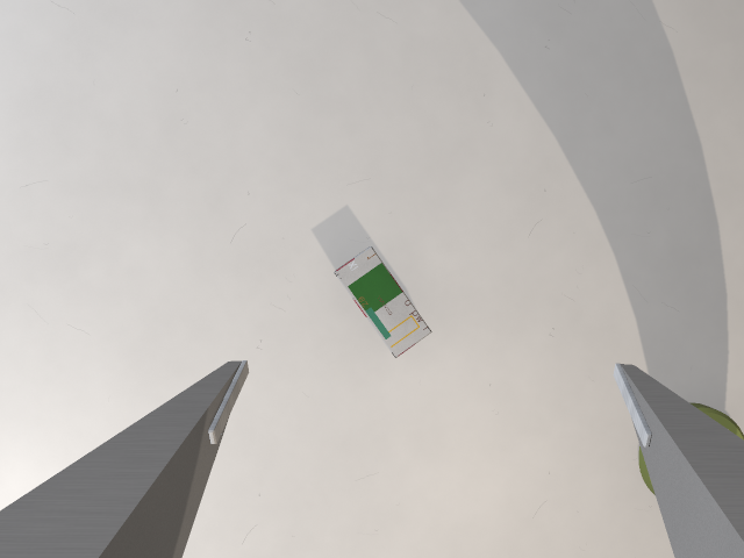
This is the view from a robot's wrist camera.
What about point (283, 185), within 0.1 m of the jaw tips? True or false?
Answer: False.
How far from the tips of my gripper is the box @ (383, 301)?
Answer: 0.264 m.
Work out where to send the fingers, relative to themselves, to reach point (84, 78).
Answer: Left by 0.254 m / up by 0.023 m / forward by 0.327 m.
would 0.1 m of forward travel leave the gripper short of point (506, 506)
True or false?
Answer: True.
